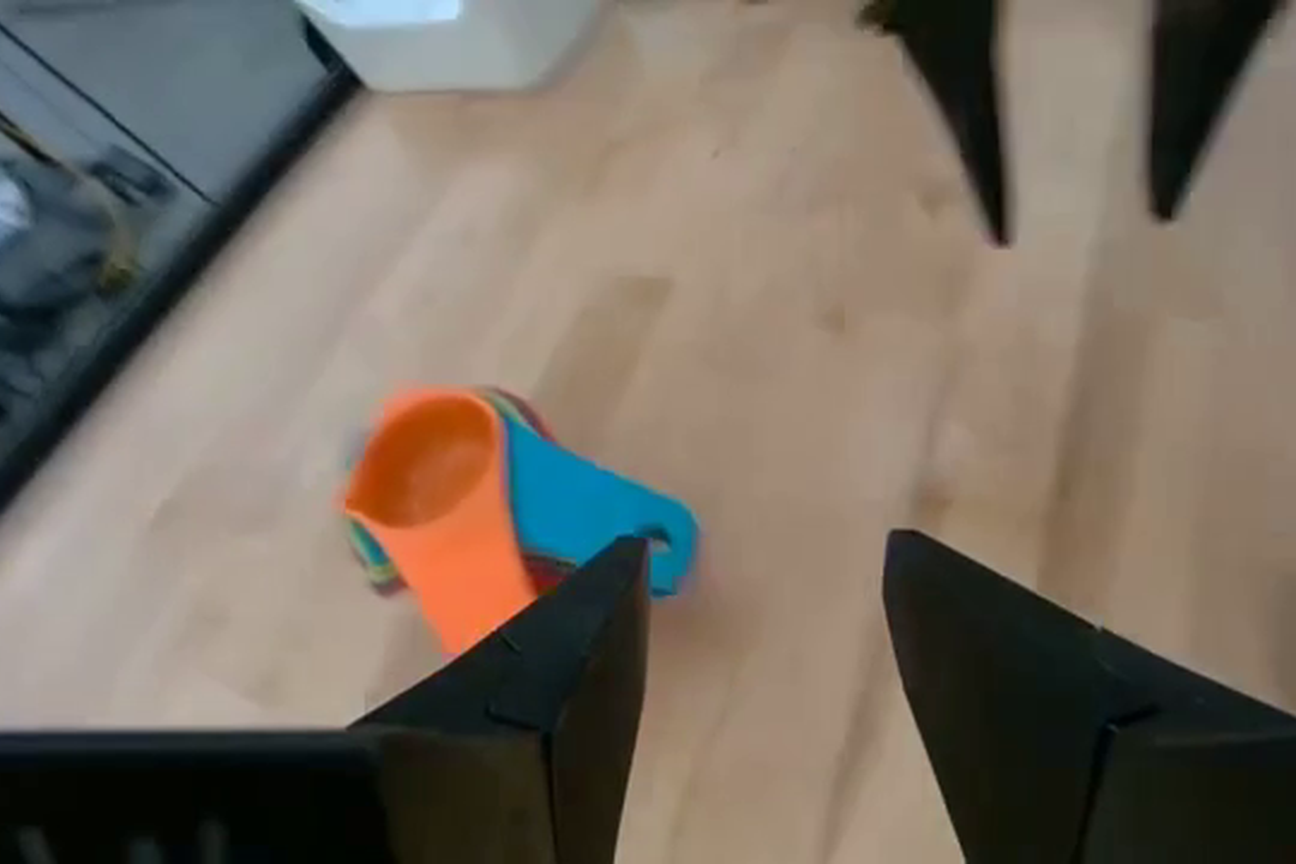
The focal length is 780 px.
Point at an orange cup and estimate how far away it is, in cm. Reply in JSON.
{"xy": [428, 495], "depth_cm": 28.9}
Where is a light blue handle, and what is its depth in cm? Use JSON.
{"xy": [577, 505], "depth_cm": 25.9}
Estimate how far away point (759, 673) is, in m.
0.274
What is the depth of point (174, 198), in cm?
241.9
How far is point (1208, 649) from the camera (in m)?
0.238
